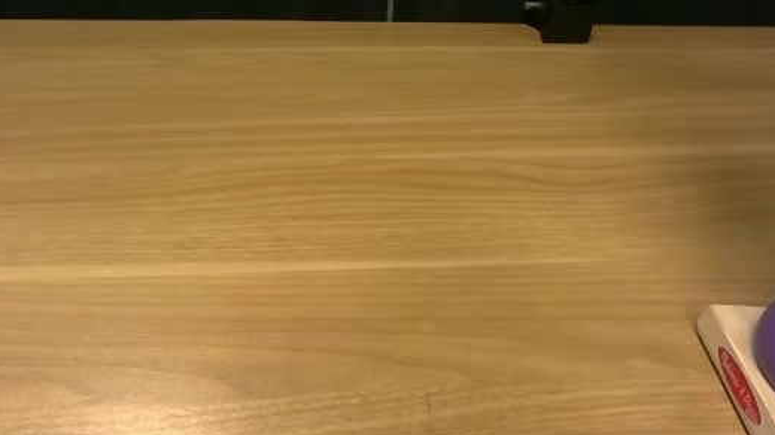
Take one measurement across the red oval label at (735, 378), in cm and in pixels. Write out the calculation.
Physical size ≈ 3.6 cm
Opposite edges: (720, 348), (758, 423)
Apparent size = √((758 - 720)² + (423 - 348)²) = 84 px
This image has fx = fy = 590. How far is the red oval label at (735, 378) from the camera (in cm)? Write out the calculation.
Distance from the camera = focal length · physical size / apparent size = 590 · 3.6 / 84 = 25.3 cm
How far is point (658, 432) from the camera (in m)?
0.242
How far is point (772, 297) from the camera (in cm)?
30.5
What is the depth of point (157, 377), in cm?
25.4
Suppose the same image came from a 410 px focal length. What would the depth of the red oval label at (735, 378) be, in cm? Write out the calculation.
Distance from the camera = focal length · physical size / apparent size = 410 · 3.6 / 84 = 17.6 cm
